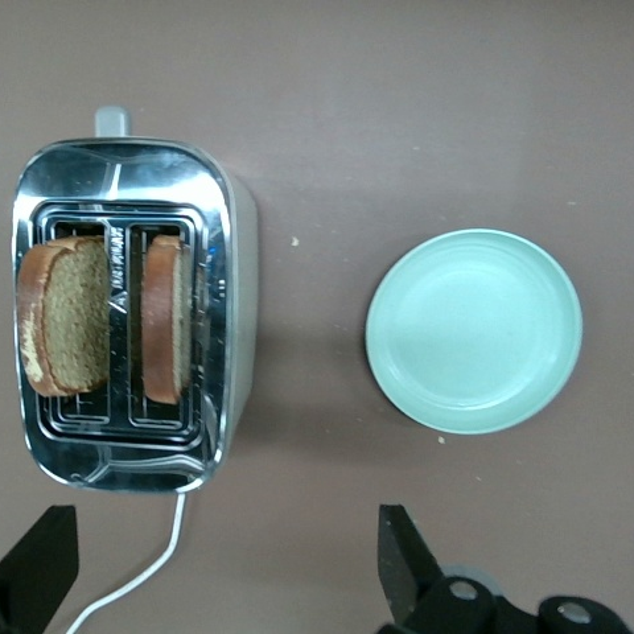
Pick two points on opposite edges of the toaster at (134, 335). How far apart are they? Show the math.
Actual span ~ 24.4 cm
Edges: (134, 136), (134, 490)
Span in pixels = 490 - 136 = 354 px
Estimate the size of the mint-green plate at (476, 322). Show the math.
Actual span ~ 19.9 cm
Edges: (366, 331), (581, 331)
Span in pixels = 581 - 366 = 215 px
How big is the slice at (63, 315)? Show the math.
Actual span ~ 10.3 cm
Edges: (63, 238), (63, 395)
Span in pixels = 395 - 238 = 157 px
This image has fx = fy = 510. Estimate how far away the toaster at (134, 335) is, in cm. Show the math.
Distance from the camera = focal length * actual span / span in pixels = 510 * 24.4 / 354 = 35.2 cm
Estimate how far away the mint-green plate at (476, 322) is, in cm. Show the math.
Distance from the camera = focal length * actual span / span in pixels = 510 * 19.9 / 215 = 47.2 cm
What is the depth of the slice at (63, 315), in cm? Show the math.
Distance from the camera = focal length * actual span / span in pixels = 510 * 10.3 / 157 = 33.5 cm
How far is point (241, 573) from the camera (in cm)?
57.2
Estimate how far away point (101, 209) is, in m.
0.334
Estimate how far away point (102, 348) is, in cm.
36.1
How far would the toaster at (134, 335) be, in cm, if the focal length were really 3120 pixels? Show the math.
Distance from the camera = focal length * actual span / span in pixels = 3120 * 24.4 / 354 = 215.1 cm
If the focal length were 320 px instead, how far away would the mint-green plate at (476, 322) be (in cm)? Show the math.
Distance from the camera = focal length * actual span / span in pixels = 320 * 19.9 / 215 = 29.6 cm
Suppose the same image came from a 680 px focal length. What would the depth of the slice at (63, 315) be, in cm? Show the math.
Distance from the camera = focal length * actual span / span in pixels = 680 * 10.3 / 157 = 44.6 cm
